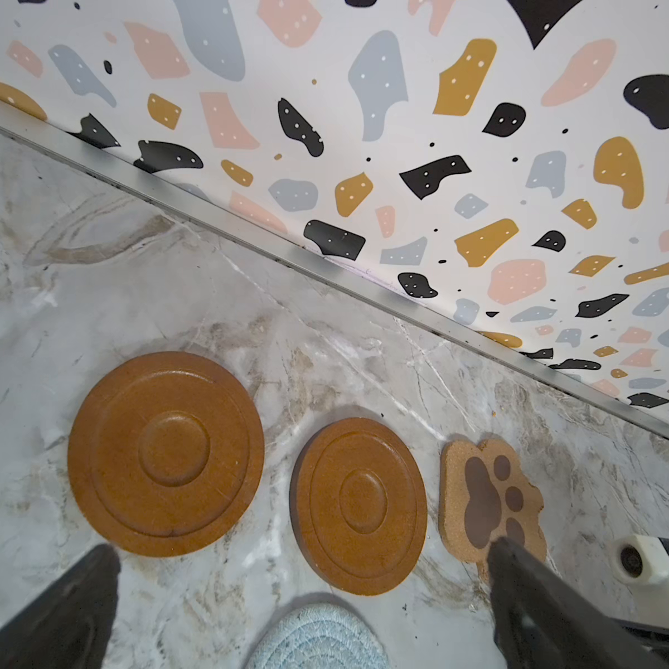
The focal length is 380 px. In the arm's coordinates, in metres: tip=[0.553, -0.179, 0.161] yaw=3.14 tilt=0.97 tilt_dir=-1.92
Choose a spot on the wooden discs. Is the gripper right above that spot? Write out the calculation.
Wooden discs: at (166, 452)
Spot straight below the gripper: (186, 552)
Gap right in the picture ≈ -0.017 m
Gap up in the picture ≈ 0.050 m
Picture right, in the arm's axes = (cos(yaw), sin(yaw)) = (cos(3.14), sin(3.14)) = (-1.000, 0.002)
Picture up, in the arm's axes = (-sin(yaw), cos(yaw)) = (-0.002, -1.000)
Move = gap right × picture right + gap up × picture up = -0.017 × (-1.000, 0.002) + 0.050 × (-0.002, -1.000) = (0.017, -0.050) m
New position = tip + move = (0.553, -0.179) + (0.017, -0.050) = (0.570, -0.229) m
Length of the move = √(0.017² + (-0.050)²) = 0.053 m
Lined up (within 0.02 m)? 0.053 ≥ 0.02, so no
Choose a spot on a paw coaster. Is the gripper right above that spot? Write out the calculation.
Paw coaster: at (490, 500)
Spot straight below the gripper: (186, 552)
Gap right in the picture ≈ 0.252 m
Gap up in the picture ≈ 0.030 m
Picture right, in the arm's axes = (cos(yaw), sin(yaw)) = (cos(3.14), sin(3.14)) = (-1.000, 0.002)
Picture up, in the arm's axes = (-sin(yaw), cos(yaw)) = (-0.002, -1.000)
Move = gap right × picture right + gap up × picture up = 0.252 × (-1.000, 0.002) + 0.030 × (-0.002, -1.000) = (-0.252, -0.029) m
New position = tip + move = (0.553, -0.179) + (-0.252, -0.029) = (0.301, -0.208) m
Length of the move = √((-0.252)² + (-0.029)²) = 0.254 m
Lined up (within 0.02 m)? 0.254 ≥ 0.02, so no
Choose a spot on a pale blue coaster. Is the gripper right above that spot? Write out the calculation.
Pale blue coaster: at (316, 637)
Spot straight below the gripper: (186, 552)
Gap right in the picture ≈ 0.083 m
Gap up in the picture ≈ -0.045 m
Picture right, in the arm's axes = (cos(yaw), sin(yaw)) = (cos(3.14), sin(3.14)) = (-1.000, 0.002)
Picture up, in the arm's axes = (-sin(yaw), cos(yaw)) = (-0.002, -1.000)
Move = gap right × picture right + gap up × picture up = 0.083 × (-1.000, 0.002) + (-0.045) × (-0.002, -1.000) = (-0.083, 0.045) m
New position = tip + move = (0.553, -0.179) + (-0.083, 0.045) = (0.470, -0.134) m
Length of the move = √((-0.083)² + 0.045²) = 0.094 m
Lined up (within 0.02 m)? 0.094 ≥ 0.02, so no
